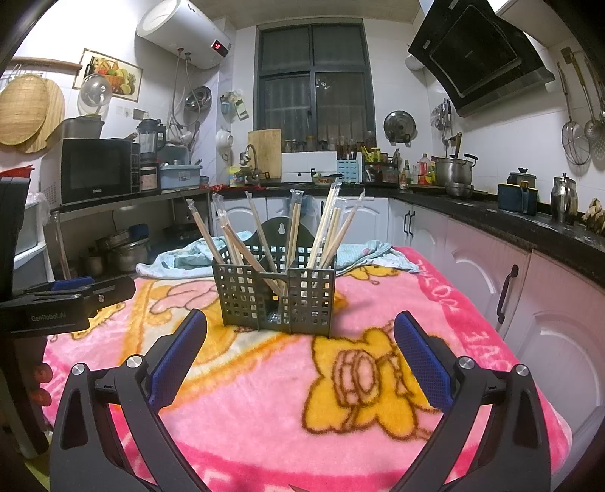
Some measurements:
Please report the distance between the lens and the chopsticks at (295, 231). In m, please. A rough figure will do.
I'd say 0.35 m.
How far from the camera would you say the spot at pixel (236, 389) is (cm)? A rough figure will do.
It's 22 cm away.
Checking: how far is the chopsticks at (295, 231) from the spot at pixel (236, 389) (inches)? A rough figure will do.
Looks like 9 in.
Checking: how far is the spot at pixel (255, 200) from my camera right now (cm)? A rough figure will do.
Roughly 156 cm from the viewpoint.
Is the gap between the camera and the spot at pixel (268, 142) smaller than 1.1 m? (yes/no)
no
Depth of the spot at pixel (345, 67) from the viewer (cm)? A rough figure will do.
Roughly 175 cm from the viewpoint.
